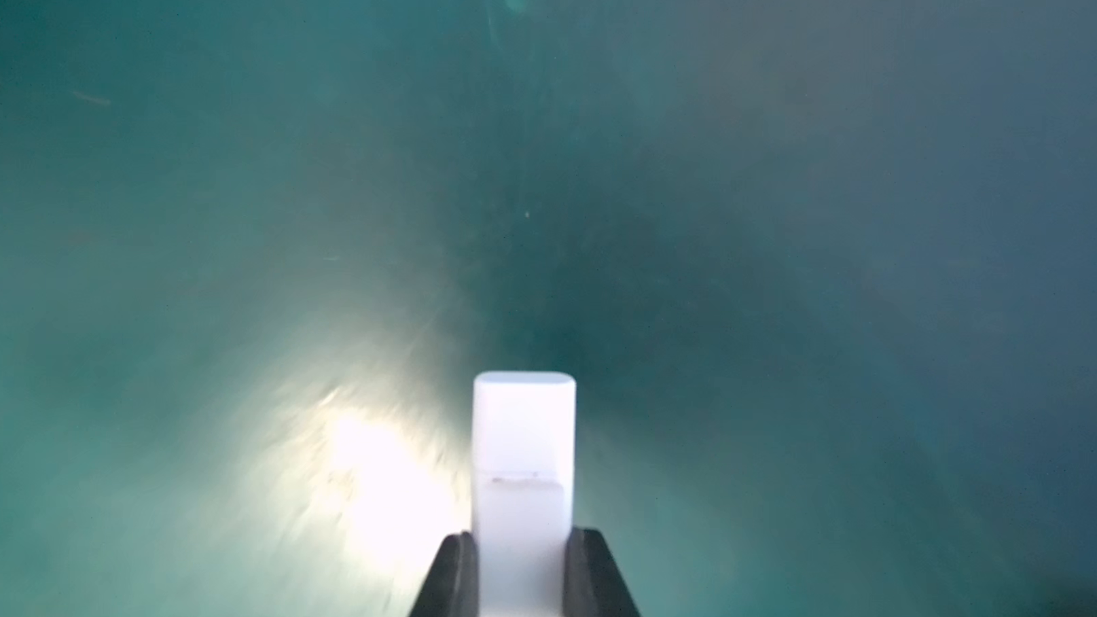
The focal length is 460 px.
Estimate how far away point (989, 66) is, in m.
0.122
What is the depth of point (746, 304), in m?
0.127
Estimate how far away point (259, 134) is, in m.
0.117
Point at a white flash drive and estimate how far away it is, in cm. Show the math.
Location: (523, 410)
Endpoints: (472, 518), (572, 520)
Size in pixels = sqrt((572 - 472)^2 + (520 - 518)^2) = 100 px
Actual size ≈ 1.8 cm
Distance from the camera = focal length * actual size / size in pixels = 460 * 1.8 / 100 = 8.3 cm
